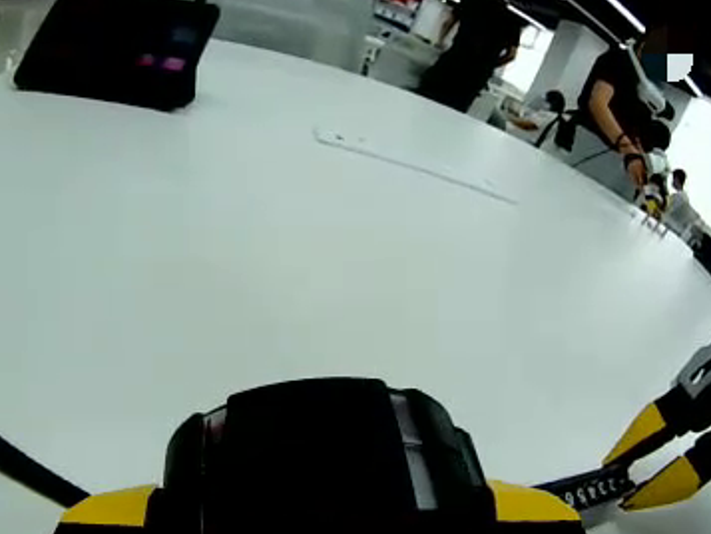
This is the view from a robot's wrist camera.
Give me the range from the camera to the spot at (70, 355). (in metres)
~0.157 m.
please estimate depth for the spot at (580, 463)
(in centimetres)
~21.8 cm.
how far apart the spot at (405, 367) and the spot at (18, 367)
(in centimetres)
~20.2 cm.
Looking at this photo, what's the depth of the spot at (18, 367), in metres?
~0.139 m.
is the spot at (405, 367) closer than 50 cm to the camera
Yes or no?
Yes.
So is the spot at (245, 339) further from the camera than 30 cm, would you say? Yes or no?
No.
